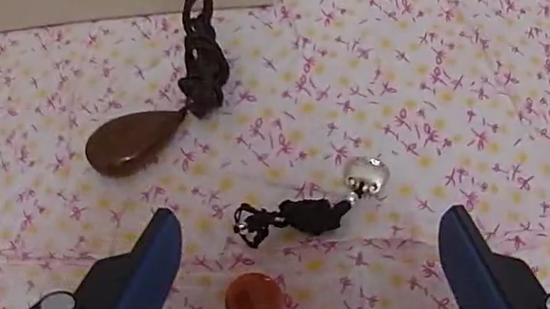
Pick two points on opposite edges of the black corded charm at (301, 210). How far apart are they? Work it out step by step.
Actual size ≈ 5.5 cm
Endpoints: (240, 236), (387, 176)
Apparent size = √((387 − 240)² + (236 − 176)²) = 159 px
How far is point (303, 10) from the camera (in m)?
0.210
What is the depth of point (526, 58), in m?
0.191
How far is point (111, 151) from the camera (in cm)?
16.3
